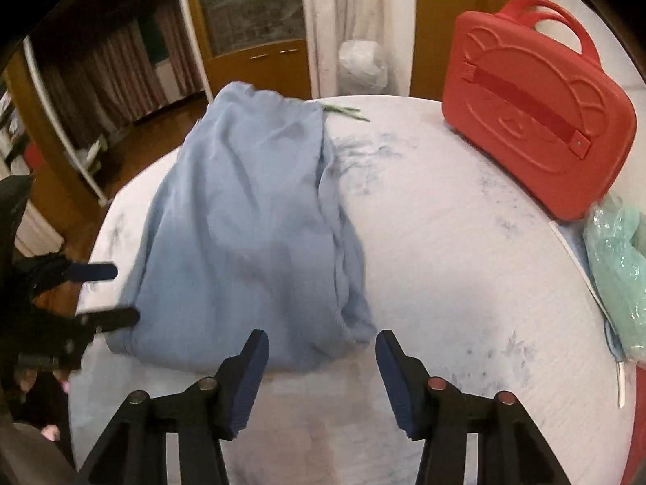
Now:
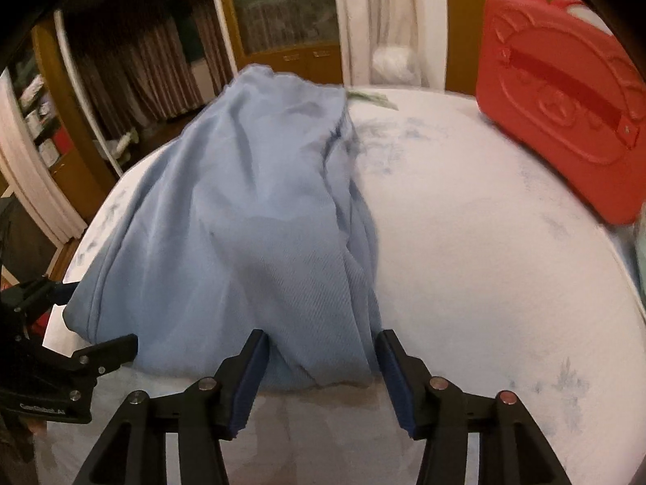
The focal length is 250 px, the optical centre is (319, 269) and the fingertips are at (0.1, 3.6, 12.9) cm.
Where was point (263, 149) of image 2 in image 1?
[260, 176]
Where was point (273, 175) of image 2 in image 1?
[273, 202]
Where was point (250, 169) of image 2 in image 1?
[252, 198]
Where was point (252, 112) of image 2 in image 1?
[242, 136]
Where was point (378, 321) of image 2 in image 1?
[368, 317]
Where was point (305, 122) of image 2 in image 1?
[291, 146]
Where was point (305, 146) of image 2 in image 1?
[295, 172]
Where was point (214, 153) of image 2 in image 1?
[217, 182]
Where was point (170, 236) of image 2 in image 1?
[189, 261]
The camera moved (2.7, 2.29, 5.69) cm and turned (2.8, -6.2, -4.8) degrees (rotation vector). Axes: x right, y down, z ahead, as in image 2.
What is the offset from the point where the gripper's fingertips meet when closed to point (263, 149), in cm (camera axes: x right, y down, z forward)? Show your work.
Match in image 1: (260, 176)
Lens distortion: too large to triangulate
Estimated depth: about 20.7 cm
Right of the camera: about -5.1 cm
Down from the camera: about -11.1 cm
From the fingertips = (right, down, depth) - fingertips = (-5.1, -11.1, 20.7) - (0.1, 3.6, 12.9) = (-5.2, -14.7, 7.8) cm
Between the fingers? no
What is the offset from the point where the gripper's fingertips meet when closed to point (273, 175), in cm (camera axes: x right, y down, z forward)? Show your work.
Match in image 1: (273, 202)
Lens distortion: too large to triangulate
Estimated depth: about 18.1 cm
Right of the camera: about -3.6 cm
Down from the camera: about -7.3 cm
From the fingertips = (right, down, depth) - fingertips = (-3.6, -7.3, 18.1) - (0.1, 3.6, 12.9) = (-3.7, -10.9, 5.2) cm
Between the fingers? no
